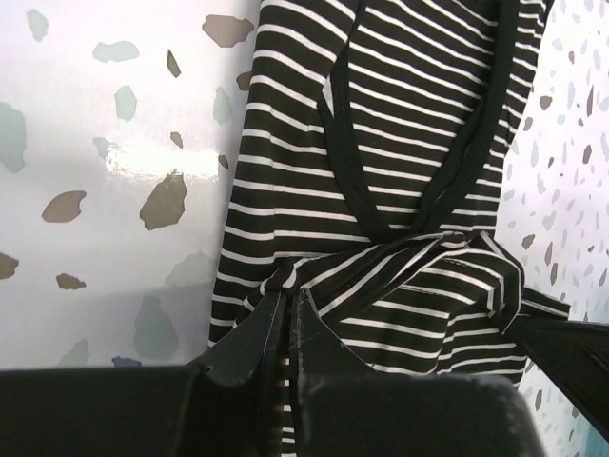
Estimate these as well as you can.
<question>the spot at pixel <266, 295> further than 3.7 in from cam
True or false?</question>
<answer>true</answer>
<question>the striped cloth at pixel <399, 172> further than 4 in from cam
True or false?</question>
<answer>true</answer>
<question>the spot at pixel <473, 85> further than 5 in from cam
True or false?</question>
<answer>true</answer>
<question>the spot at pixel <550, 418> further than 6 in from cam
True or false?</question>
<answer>true</answer>
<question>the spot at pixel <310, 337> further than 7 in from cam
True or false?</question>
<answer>false</answer>
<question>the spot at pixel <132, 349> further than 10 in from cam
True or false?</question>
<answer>false</answer>
